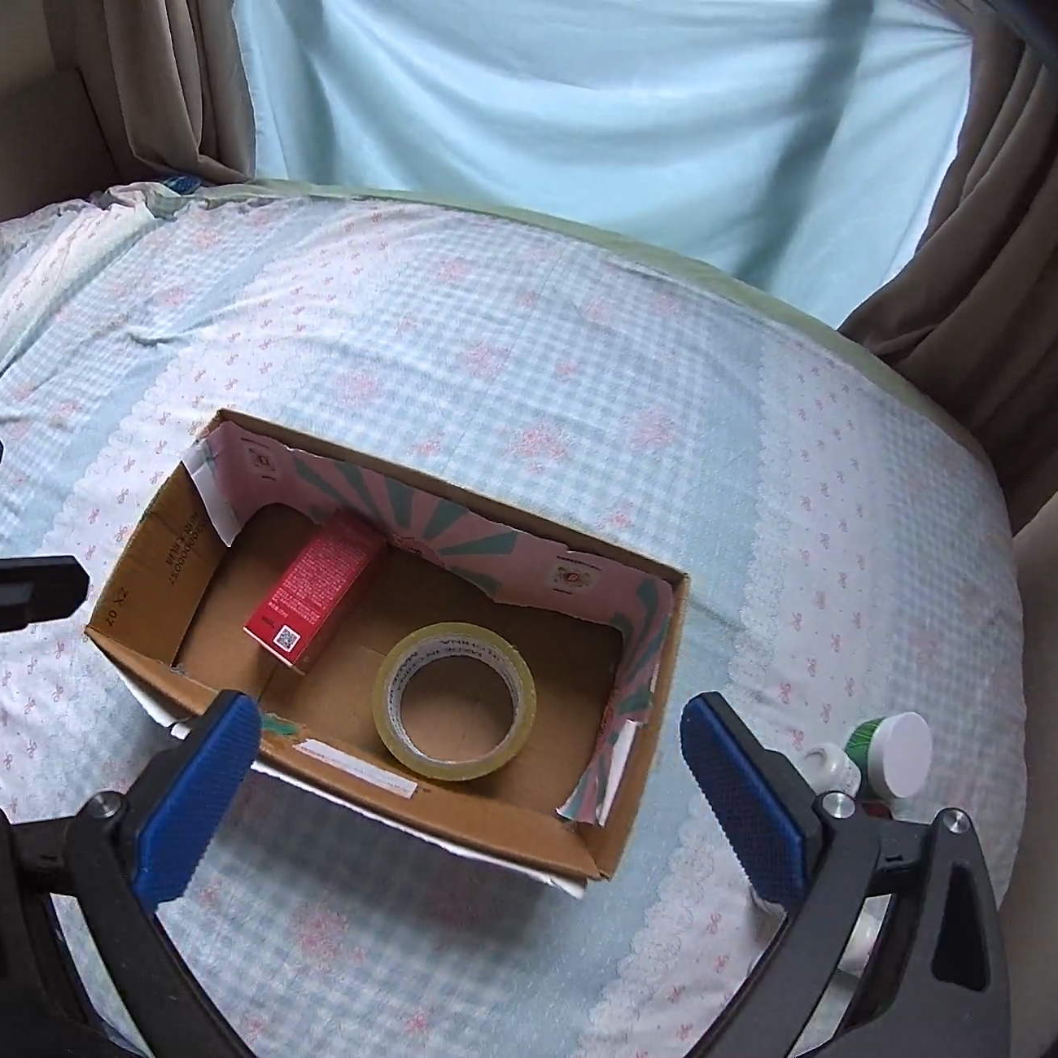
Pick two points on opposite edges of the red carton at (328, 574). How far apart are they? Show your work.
Physical size ≈ 10.5 cm
Endpoints: (271, 653), (366, 523)
Size in pixels = √((366 − 271)² + (653 − 523)²) = 161 px
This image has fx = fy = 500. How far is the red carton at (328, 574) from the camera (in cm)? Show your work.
Depth = focal length × physical size / size in pixels = 500 × 10.5 / 161 = 32.6 cm
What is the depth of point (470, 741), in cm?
31.0
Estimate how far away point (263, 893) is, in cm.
25.5
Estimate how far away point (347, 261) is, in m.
0.523
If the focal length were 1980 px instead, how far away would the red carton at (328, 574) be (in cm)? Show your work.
Depth = focal length × physical size / size in pixels = 1980 × 10.5 / 161 = 129.1 cm
